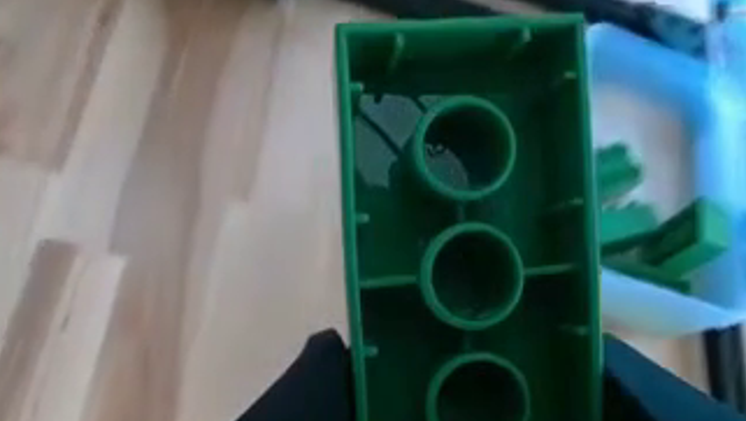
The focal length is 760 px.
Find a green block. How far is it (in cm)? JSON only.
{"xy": [463, 101], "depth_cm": 9.6}
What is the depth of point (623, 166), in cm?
49.6
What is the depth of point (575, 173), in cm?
10.2
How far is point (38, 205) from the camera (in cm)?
39.5
